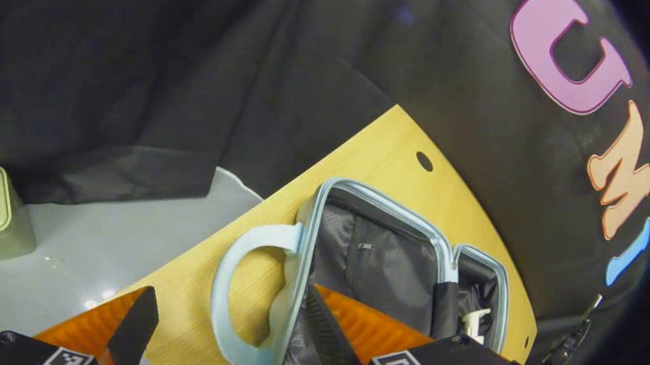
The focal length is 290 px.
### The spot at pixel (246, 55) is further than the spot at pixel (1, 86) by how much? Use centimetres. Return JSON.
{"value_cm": 43.1}

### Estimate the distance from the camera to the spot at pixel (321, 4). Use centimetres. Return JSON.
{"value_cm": 60.8}

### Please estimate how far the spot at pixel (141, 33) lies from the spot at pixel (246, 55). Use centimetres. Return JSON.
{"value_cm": 29.0}

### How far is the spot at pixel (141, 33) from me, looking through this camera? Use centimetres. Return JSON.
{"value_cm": 40.5}

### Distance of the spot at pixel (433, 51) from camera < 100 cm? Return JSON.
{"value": true}

